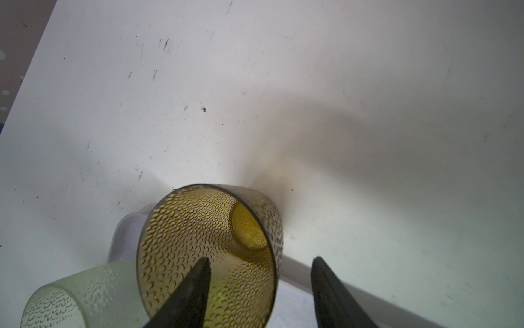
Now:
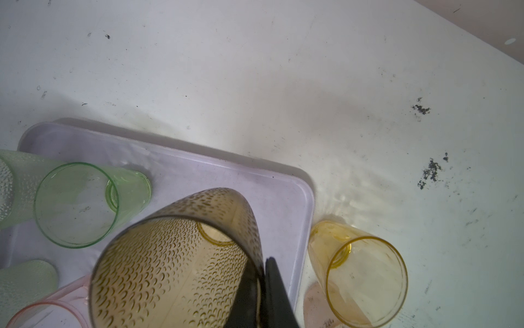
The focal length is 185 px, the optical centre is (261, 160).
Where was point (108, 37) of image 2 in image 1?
[204, 110]
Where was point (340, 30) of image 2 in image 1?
out of view
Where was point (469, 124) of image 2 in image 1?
out of view
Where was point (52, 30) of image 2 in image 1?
[154, 105]
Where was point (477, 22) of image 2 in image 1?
out of view
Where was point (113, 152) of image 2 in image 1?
hidden
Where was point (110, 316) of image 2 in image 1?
moved
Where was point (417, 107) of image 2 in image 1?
out of view
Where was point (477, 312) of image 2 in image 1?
out of view
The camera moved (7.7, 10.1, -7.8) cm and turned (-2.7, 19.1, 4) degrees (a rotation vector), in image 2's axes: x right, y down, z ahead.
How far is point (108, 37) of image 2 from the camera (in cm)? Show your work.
Match in image 1: (204, 110)
Lens distortion: small, but non-square pixels can throw off triangulation
Depth by eye ≈ 24.8 cm
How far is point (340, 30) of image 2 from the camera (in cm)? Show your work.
Match in image 1: out of view, so can't triangulate
Depth by eye ≈ 27.3 cm
